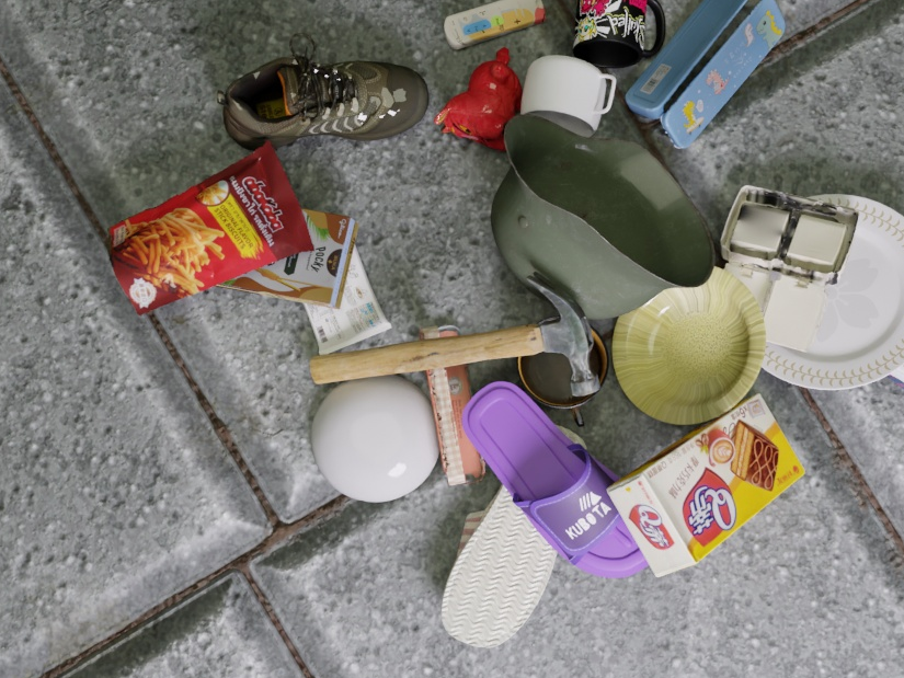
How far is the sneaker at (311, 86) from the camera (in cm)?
112.1
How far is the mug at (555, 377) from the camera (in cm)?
113.7
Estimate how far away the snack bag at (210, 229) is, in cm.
111.5
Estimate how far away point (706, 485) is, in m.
1.062
